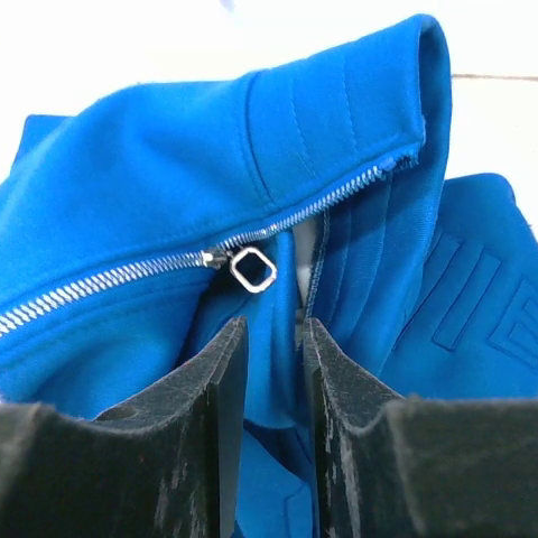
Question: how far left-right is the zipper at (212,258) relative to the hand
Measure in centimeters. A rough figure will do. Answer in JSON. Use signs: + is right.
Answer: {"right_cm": -3}

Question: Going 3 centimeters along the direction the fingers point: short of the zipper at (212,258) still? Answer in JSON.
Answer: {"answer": true}

